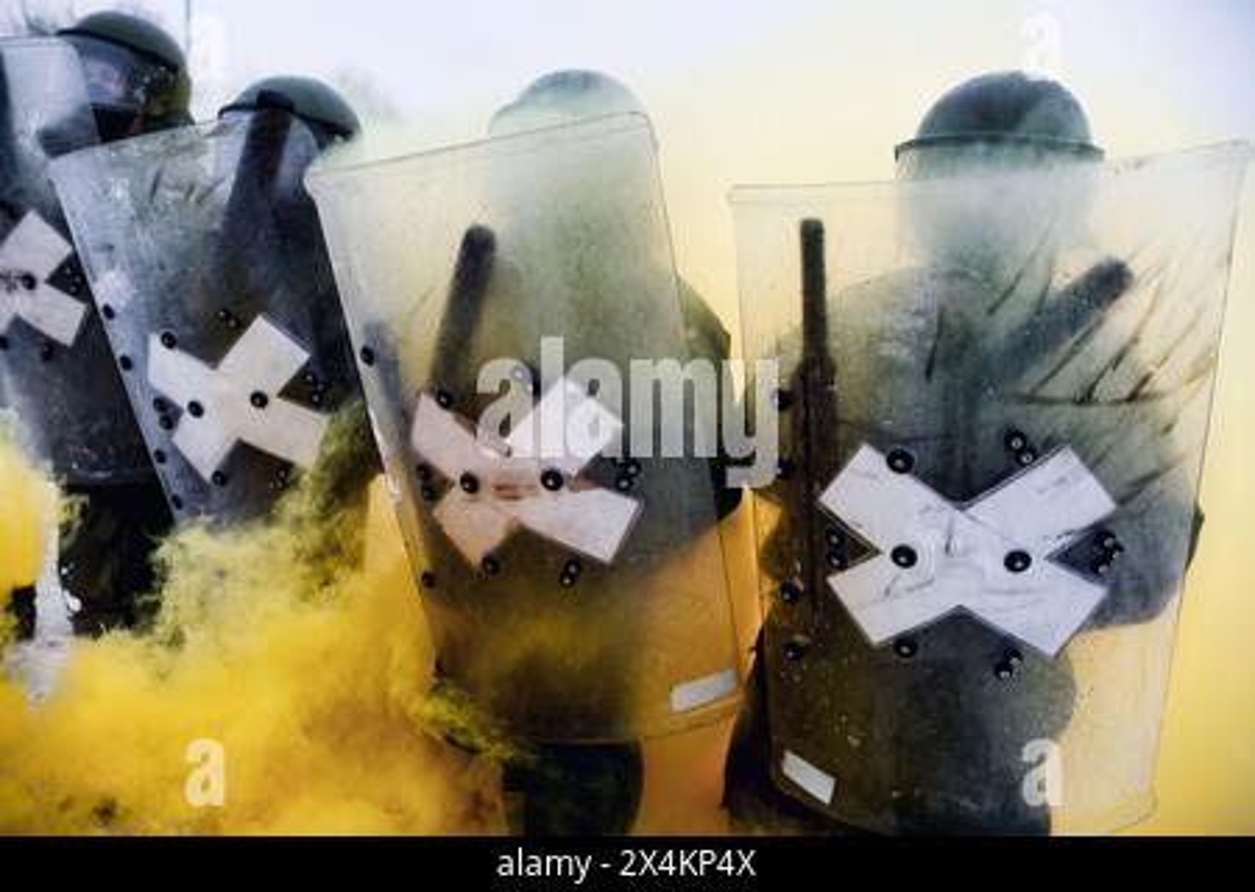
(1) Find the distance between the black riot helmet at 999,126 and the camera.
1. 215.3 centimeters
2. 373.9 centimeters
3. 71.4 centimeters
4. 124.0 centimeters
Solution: 1
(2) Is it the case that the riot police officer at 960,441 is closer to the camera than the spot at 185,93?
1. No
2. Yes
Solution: 2
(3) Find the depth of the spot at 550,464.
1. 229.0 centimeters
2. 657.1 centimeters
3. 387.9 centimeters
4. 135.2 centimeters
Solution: 1
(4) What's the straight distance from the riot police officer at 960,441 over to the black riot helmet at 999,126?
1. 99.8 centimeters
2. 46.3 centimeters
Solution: 2
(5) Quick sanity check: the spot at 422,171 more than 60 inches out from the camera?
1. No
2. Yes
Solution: 2
